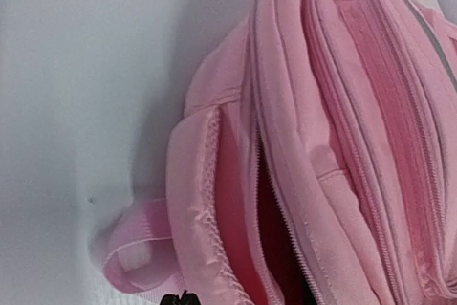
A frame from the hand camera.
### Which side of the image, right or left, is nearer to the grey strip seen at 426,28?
right

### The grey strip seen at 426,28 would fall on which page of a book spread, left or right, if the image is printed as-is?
right

